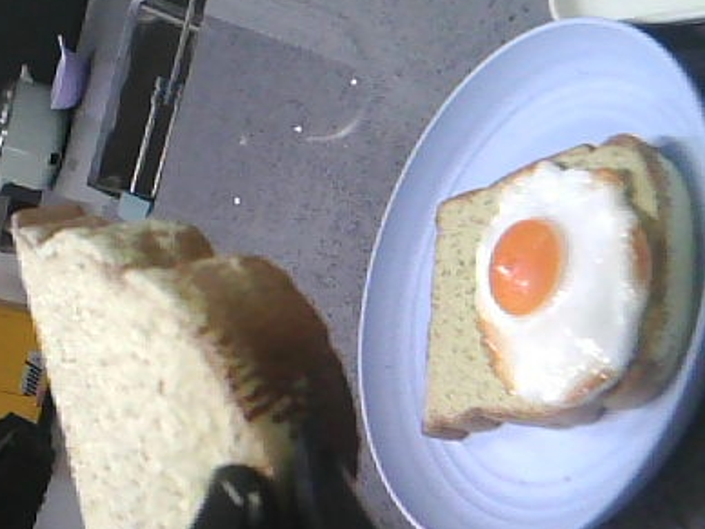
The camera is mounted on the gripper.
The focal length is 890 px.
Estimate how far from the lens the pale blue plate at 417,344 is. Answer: 45.2cm
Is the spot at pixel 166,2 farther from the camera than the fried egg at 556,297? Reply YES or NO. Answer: YES
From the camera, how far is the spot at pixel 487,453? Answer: 39.1cm
